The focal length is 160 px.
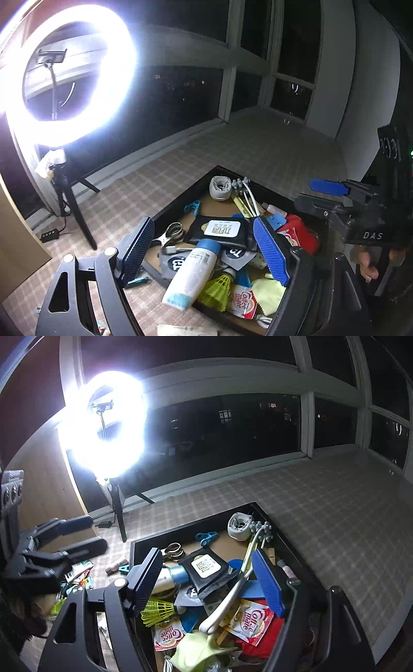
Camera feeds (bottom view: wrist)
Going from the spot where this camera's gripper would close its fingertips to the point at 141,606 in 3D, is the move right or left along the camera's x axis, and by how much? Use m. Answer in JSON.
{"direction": "left", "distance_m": 0.038}

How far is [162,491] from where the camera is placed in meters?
0.576

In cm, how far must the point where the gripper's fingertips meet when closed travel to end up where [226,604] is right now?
12.3

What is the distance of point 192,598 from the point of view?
22.4 cm

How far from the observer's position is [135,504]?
0.561 metres

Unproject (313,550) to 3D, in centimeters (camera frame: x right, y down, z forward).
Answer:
(23.4, 9.4, 28.5)

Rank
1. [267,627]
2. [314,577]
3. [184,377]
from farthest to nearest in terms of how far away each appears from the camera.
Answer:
1. [184,377]
2. [314,577]
3. [267,627]

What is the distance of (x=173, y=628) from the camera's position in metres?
0.207

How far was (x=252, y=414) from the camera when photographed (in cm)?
51.3

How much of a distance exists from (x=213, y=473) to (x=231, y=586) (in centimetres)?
45.3

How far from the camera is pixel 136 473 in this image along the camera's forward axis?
1.799 ft

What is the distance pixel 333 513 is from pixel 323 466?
333 mm

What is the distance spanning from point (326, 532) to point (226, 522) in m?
0.262

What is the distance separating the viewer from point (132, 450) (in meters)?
0.400

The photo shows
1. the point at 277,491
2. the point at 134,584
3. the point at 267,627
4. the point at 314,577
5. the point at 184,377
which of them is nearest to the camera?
the point at 134,584

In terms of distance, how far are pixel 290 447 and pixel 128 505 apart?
2.471 feet

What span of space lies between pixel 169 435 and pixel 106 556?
0.445 meters

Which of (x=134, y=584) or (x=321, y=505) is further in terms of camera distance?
(x=321, y=505)

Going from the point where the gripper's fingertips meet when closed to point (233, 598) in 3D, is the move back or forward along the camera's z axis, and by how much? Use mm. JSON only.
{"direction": "forward", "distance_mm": 74}

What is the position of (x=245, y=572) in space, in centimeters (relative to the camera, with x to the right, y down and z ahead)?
(6.7, 11.2, 25.8)

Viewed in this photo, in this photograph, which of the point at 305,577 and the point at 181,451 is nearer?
the point at 305,577

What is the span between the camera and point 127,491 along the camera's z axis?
1.838ft

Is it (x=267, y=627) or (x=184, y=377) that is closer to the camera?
(x=267, y=627)

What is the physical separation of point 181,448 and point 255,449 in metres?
0.302

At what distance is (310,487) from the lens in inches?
17.94

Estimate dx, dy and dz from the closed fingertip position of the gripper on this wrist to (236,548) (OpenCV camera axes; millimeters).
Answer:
(62, 52, 205)

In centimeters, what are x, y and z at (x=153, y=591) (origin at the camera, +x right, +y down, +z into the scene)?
(-9.4, 14.7, 24.1)
